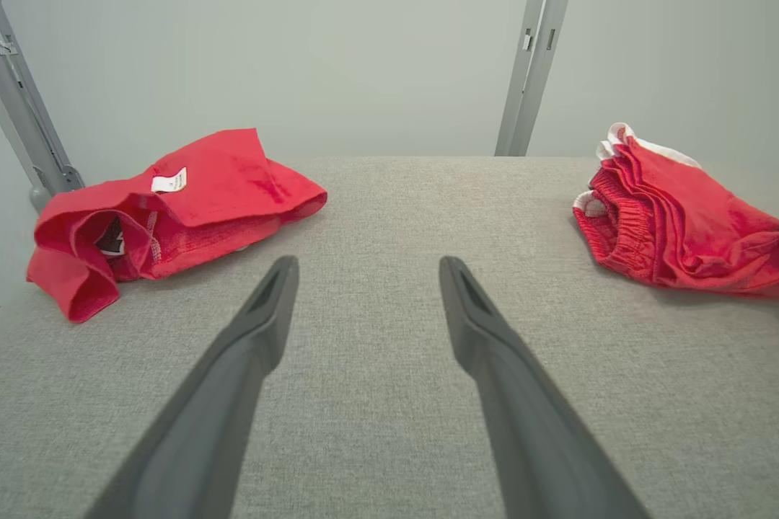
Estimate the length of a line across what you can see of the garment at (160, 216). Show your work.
Actual span ≈ 21.5 cm
Opposite edges: (27, 277), (277, 163)
Apparent span = √((277 - 27)² + (277 - 163)²) = 275 px
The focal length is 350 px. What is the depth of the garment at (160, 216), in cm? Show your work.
Distance = focal length · actual span / apparent span = 350 · 21.5 / 275 = 27.4 cm
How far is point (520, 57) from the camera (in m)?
0.68
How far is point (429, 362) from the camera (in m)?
0.21
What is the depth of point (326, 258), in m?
0.28
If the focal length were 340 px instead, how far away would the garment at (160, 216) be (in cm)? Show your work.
Distance = focal length · actual span / apparent span = 340 · 21.5 / 275 = 26.6 cm
